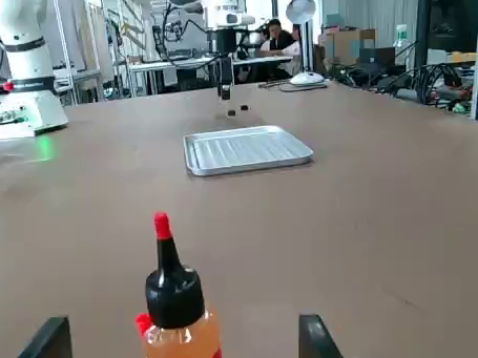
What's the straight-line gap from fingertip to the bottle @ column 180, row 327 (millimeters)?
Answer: 5
